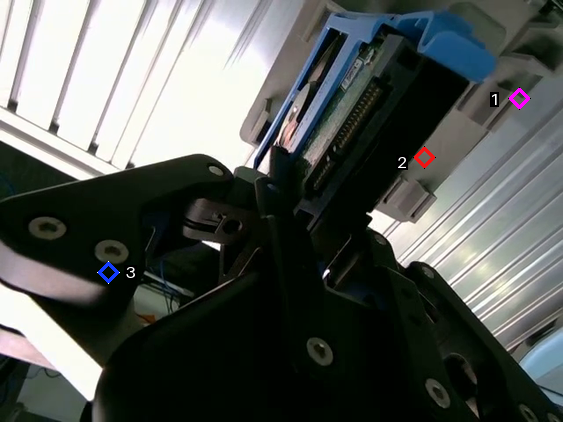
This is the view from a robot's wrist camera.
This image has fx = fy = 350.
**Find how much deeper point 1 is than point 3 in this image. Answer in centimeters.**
Point 1 is 22.8 cm farther back.

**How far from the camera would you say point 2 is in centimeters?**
Estimated at 34.6 cm.

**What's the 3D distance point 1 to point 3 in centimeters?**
About 34.6 cm.

